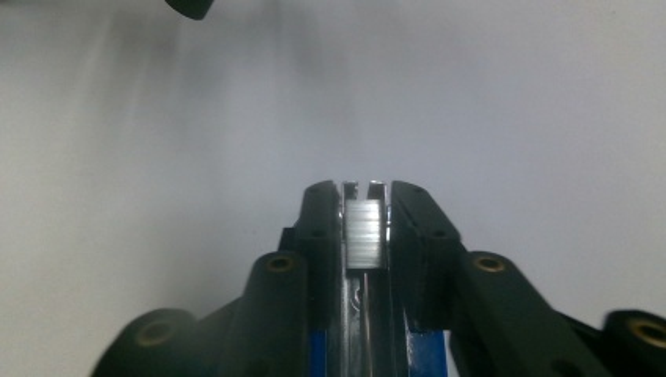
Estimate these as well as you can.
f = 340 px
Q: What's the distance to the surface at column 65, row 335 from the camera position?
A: Around 12.9 cm.
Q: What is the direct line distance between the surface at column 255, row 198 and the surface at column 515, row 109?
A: Roughly 14.4 cm.
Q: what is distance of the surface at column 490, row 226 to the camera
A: 14.8 cm or so.
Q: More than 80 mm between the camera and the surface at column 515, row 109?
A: yep
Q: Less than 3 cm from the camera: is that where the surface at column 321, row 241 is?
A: nope
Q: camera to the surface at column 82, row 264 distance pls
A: The depth is 14.4 cm.
